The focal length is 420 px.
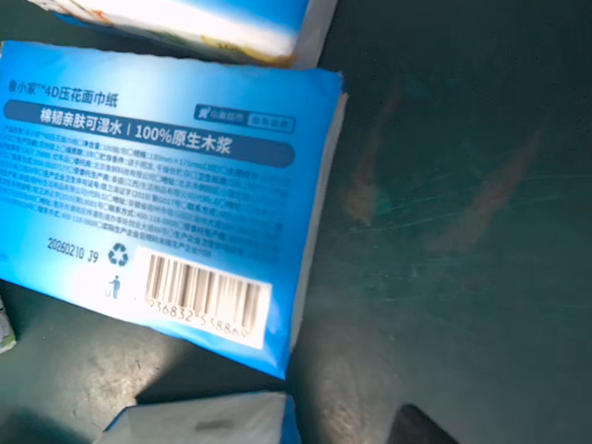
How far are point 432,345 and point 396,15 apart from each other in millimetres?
132

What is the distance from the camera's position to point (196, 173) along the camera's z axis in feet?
0.453

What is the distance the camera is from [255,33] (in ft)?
0.450

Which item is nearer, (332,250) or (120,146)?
(120,146)

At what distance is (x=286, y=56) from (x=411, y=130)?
0.076 meters

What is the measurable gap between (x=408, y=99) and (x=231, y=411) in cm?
15.0

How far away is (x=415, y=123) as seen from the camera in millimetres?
196

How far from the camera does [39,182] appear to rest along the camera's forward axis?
143mm

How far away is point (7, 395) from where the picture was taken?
0.742 feet

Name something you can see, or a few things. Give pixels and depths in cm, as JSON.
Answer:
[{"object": "blue barcode pack", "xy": [150, 209], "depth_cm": 14.0}]

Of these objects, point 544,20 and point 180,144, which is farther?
point 544,20

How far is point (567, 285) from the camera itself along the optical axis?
197mm

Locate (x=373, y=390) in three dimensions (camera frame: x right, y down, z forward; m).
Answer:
(0.030, 0.069, 0.207)

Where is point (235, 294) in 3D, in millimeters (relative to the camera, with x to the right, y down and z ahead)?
(-21, 22, 139)

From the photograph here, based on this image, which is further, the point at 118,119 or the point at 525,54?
the point at 525,54

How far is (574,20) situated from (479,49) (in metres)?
0.031

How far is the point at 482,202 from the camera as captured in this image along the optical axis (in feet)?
0.646

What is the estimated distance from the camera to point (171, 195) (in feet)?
0.457
